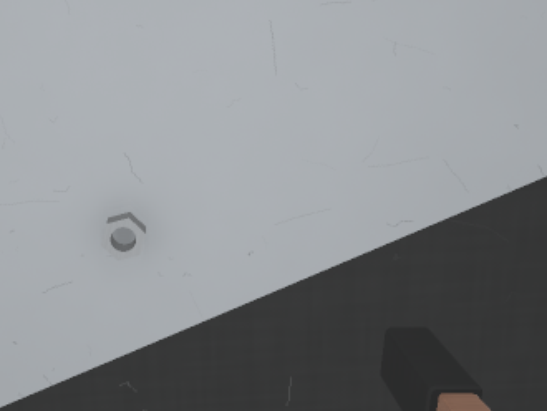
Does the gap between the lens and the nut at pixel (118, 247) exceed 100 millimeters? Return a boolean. true
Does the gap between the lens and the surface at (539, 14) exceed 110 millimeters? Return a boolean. true
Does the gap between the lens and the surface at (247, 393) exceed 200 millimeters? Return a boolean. true
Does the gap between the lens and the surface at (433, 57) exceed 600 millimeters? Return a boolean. false
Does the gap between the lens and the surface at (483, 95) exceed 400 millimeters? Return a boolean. false
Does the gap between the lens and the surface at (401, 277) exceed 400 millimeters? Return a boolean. false
